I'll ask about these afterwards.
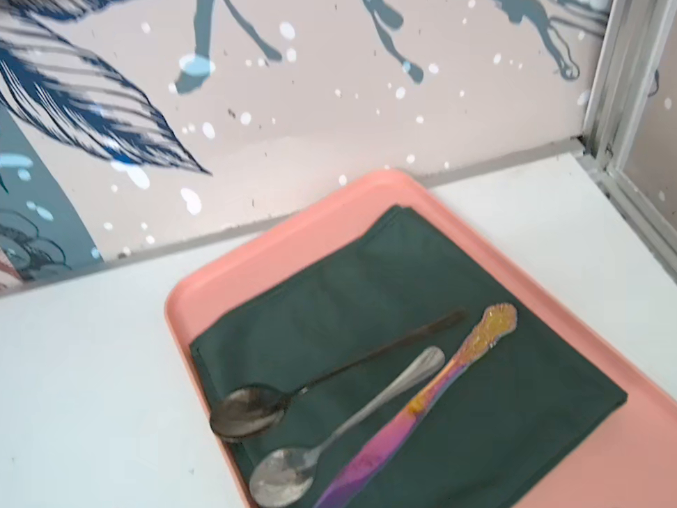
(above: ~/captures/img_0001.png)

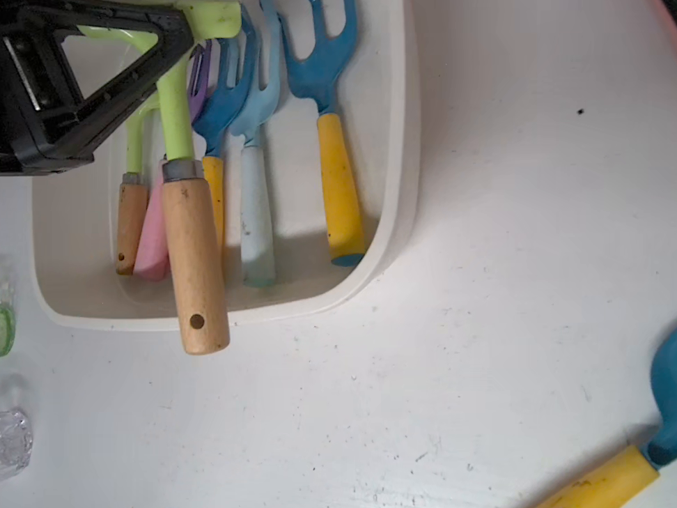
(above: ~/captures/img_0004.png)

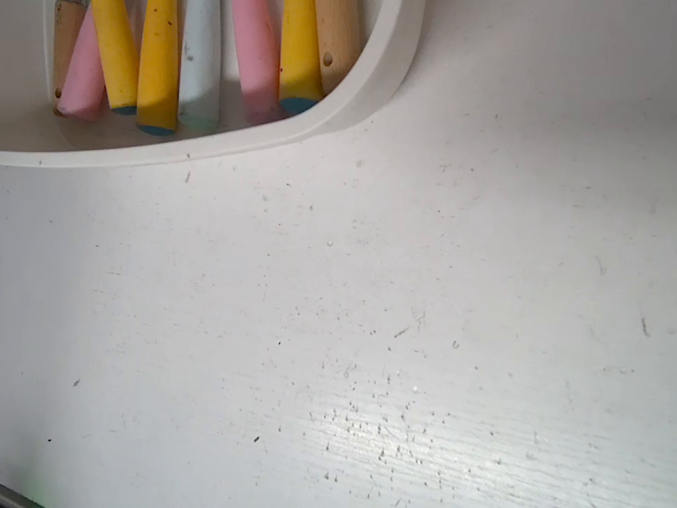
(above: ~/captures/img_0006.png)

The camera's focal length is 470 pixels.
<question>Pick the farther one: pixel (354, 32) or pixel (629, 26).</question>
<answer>pixel (354, 32)</answer>
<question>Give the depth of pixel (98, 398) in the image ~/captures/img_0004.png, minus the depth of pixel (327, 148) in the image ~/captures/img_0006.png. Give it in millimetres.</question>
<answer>187</answer>
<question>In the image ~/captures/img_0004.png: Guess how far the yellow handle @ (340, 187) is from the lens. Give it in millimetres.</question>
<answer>322</answer>
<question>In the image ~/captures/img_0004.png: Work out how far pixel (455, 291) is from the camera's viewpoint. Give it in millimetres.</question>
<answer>298</answer>
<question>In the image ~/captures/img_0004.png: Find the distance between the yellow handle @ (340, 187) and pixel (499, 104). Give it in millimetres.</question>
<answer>113</answer>
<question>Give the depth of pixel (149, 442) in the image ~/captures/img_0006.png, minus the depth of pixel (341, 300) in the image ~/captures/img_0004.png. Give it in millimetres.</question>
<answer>117</answer>
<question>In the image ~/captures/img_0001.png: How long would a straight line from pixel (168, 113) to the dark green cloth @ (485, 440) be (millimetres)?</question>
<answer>388</answer>
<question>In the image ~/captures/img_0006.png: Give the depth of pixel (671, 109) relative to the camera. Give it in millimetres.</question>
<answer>205</answer>
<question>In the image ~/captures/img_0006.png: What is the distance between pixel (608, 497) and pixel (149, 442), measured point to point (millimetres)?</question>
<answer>315</answer>
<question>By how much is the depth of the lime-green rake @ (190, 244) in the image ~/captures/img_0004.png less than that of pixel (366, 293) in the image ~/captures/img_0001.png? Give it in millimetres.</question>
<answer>174</answer>
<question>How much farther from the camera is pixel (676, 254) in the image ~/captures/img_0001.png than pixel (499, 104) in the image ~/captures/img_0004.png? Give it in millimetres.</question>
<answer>154</answer>
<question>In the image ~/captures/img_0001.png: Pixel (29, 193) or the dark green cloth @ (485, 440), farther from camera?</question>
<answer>pixel (29, 193)</answer>
